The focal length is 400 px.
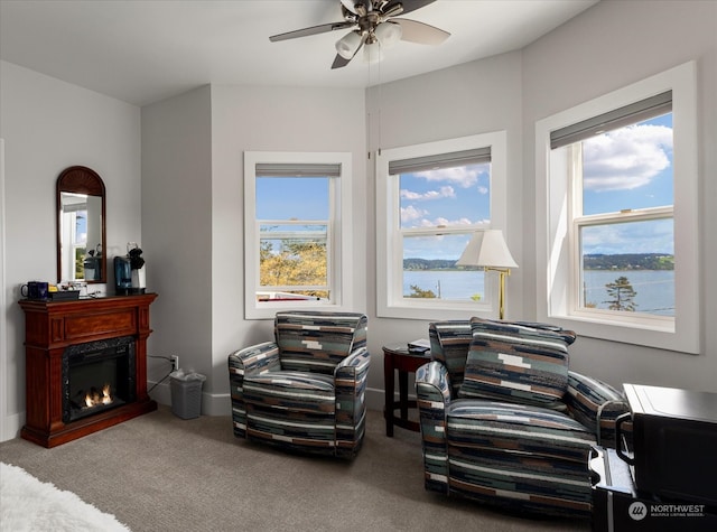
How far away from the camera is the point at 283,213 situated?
3.70m

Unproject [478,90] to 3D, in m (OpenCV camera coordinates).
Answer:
(0.96, -1.41, 3.19)

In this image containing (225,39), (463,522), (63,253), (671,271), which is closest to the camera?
(463,522)

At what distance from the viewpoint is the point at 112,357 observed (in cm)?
345

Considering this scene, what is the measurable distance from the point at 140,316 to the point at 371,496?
255 cm

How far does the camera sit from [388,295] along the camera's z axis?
3.53 m

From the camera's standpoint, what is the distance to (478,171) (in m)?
3.33

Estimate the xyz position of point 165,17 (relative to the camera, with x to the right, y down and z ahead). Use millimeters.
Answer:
(-1239, -1594, 2555)

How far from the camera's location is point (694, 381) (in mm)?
2053

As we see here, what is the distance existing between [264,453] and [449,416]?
1.37 meters

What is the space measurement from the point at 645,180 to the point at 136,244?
4.08m

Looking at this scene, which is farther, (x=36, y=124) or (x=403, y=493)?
(x=36, y=124)

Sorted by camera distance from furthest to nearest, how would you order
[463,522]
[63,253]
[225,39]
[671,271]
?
[63,253]
[225,39]
[671,271]
[463,522]

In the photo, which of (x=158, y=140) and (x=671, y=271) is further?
(x=158, y=140)

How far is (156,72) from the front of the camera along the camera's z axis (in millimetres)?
3279

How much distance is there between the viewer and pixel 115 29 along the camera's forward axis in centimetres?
268

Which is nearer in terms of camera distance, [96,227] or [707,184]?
[707,184]

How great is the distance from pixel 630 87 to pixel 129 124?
4.13 meters

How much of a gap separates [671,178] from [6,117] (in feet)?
15.0

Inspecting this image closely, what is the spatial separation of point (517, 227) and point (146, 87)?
11.2ft

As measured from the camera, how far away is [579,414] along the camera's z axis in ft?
6.75

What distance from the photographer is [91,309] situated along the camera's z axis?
10.3 feet

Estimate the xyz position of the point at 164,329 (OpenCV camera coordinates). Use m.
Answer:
(-1.85, 0.61, 3.80)
